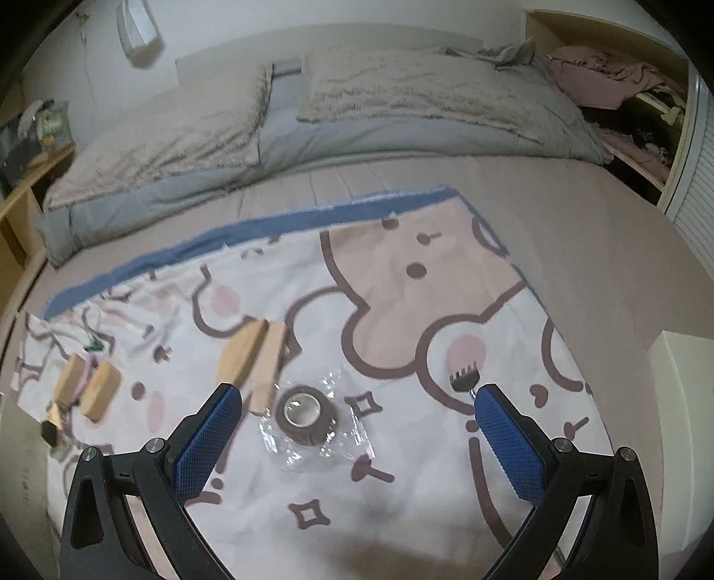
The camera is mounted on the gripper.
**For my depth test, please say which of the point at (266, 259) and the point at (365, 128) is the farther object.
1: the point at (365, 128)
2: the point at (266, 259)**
1: the point at (365, 128)

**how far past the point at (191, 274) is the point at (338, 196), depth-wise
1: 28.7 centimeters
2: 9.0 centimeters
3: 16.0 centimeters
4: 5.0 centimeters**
3: 16.0 centimeters

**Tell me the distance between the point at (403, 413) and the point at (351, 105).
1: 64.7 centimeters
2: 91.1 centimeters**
1: 64.7 centimeters

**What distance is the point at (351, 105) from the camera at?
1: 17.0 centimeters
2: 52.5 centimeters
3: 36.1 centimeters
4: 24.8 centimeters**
2: 52.5 centimeters

